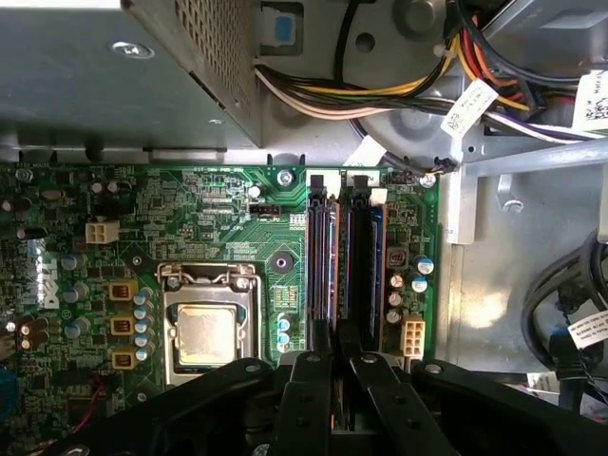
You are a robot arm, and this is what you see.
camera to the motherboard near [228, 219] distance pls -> About 7.6 inches.
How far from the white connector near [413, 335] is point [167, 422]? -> About 5.3 inches.
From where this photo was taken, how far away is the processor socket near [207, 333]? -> About 7.6 inches.
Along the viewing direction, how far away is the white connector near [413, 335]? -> About 7.4 inches.
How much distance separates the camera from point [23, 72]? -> About 2.9 inches.
